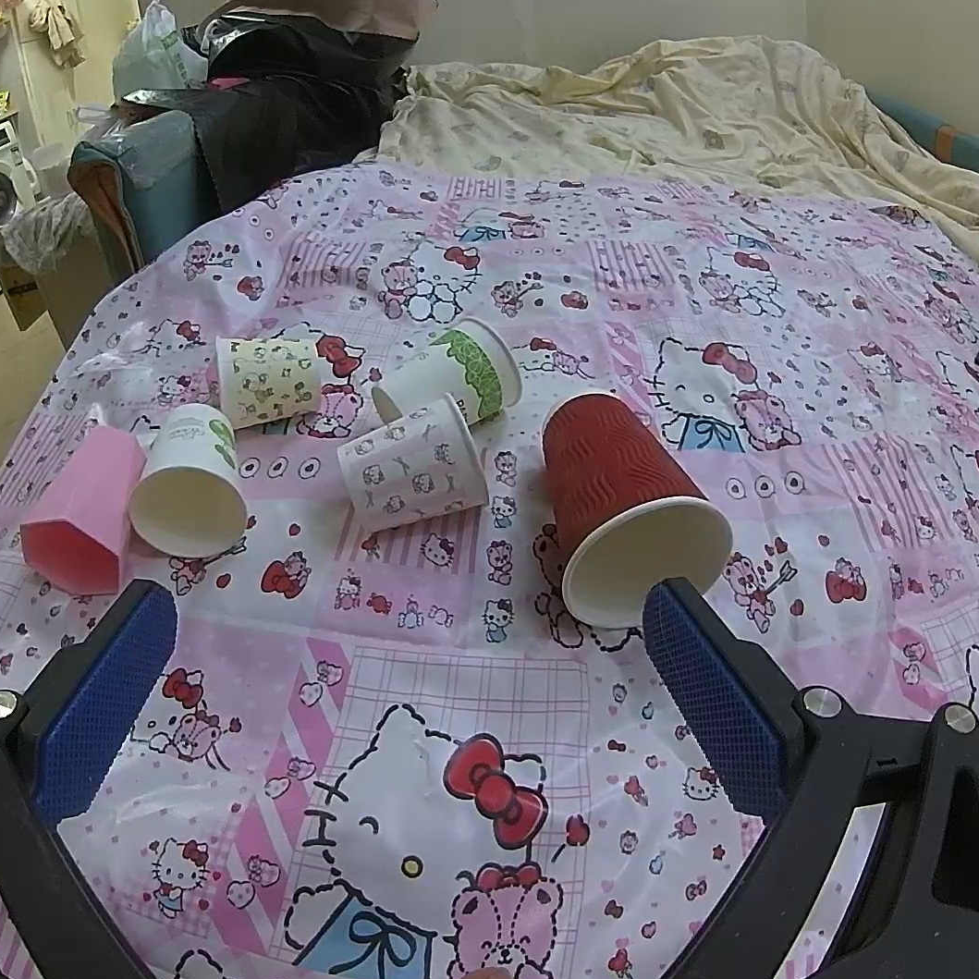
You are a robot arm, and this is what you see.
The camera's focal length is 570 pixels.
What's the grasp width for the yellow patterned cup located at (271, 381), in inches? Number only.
2.9
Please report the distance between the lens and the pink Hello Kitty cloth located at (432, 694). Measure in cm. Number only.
25.3
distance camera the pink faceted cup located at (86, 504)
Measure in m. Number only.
0.276
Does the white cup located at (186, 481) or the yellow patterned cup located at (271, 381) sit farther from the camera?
yellow patterned cup
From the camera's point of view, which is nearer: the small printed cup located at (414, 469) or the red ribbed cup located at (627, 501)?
red ribbed cup
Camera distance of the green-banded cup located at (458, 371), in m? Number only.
0.361
